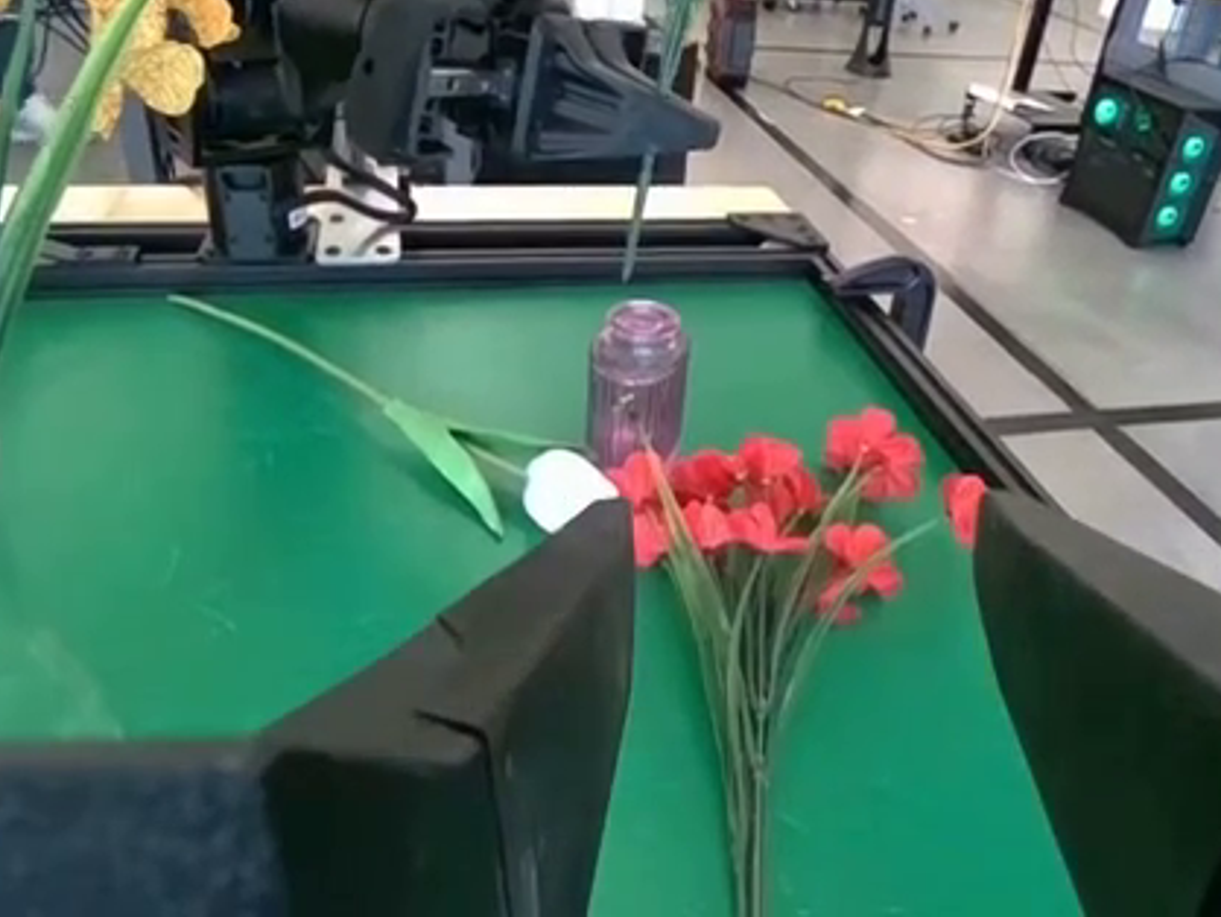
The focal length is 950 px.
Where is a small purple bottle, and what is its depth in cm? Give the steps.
Location: (641, 384)
Edge pixels: (635, 449), (643, 298)
Apparent size = √((643 − 635)² + (449 − 298)²) = 151 px
True size ≈ 6.9 cm
Distance from the camera = focal length × true size ÷ apparent size = 950 × 6.9 ÷ 151 = 43.4 cm
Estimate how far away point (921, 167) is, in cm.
375.2
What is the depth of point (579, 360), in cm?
55.5
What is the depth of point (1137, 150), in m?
3.208
